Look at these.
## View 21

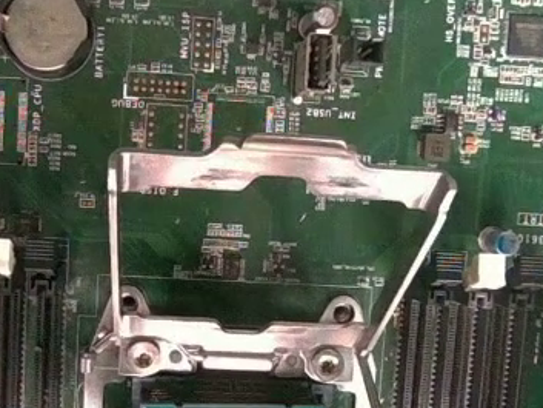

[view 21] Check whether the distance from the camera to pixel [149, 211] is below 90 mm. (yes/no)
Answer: no
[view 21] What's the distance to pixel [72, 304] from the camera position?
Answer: 152 mm
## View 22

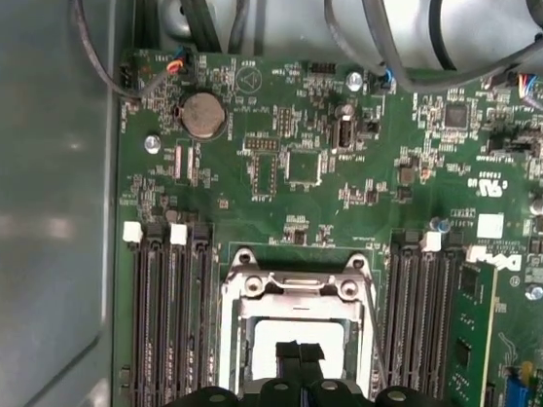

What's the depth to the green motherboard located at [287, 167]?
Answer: 190 mm
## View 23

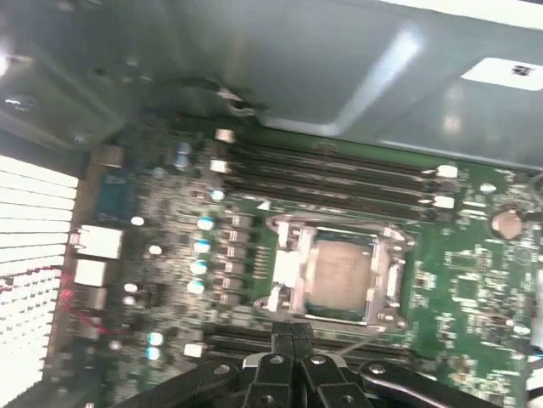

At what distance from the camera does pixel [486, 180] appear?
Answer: 242 mm
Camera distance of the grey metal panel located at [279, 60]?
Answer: 150 mm
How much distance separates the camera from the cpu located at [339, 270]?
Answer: 224 mm
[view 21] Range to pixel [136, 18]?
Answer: 154 mm
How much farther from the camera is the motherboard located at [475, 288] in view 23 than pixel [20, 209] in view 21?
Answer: 88 mm
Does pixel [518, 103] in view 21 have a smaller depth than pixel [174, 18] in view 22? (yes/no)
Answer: yes
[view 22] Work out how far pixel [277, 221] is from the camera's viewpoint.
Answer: 191 mm
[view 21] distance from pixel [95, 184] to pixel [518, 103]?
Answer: 114 mm
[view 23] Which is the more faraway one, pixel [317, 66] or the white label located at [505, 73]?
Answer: pixel [317, 66]
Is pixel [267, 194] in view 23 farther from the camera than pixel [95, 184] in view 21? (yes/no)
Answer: yes
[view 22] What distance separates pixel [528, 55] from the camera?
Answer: 178 mm
